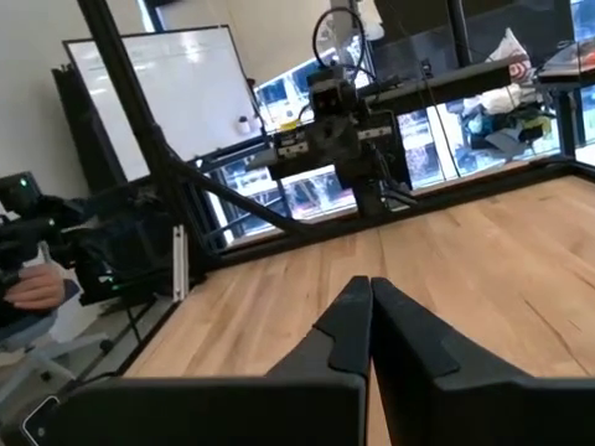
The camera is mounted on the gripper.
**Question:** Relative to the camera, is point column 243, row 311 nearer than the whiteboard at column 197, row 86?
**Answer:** Yes.

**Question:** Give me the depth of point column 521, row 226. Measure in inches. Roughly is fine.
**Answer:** About 21in.

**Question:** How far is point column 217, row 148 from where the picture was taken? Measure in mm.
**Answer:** About 3317mm.

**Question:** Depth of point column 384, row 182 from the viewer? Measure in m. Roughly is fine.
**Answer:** About 0.75m.

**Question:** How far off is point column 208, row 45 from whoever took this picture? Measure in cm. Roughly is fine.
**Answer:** About 328cm.

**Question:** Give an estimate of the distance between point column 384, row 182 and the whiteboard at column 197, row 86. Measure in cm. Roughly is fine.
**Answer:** About 281cm.

